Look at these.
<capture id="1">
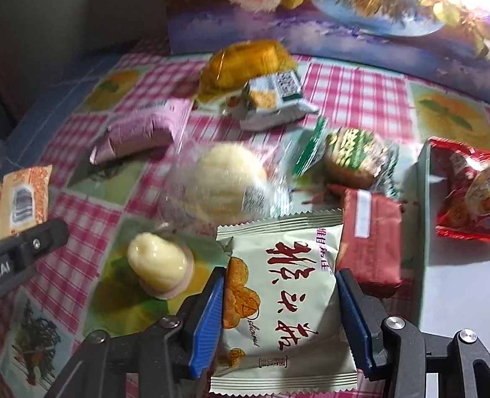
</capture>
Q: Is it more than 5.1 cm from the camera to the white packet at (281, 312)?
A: yes
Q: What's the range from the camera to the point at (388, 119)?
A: 21.9 cm
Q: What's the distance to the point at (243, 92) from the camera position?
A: 24.8 cm
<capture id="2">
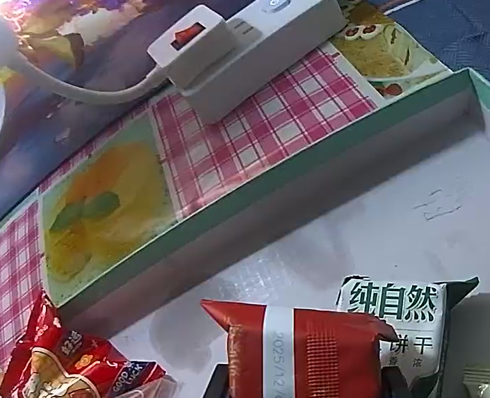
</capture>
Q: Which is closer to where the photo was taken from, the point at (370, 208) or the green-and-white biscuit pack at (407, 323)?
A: the green-and-white biscuit pack at (407, 323)
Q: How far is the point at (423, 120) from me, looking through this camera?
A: 18.7 cm
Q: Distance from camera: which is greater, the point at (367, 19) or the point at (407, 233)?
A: the point at (367, 19)
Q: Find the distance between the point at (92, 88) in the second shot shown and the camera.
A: 30.4 cm
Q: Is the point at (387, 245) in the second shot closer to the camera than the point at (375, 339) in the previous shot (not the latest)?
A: no
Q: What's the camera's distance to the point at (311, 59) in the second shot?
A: 26.4 cm
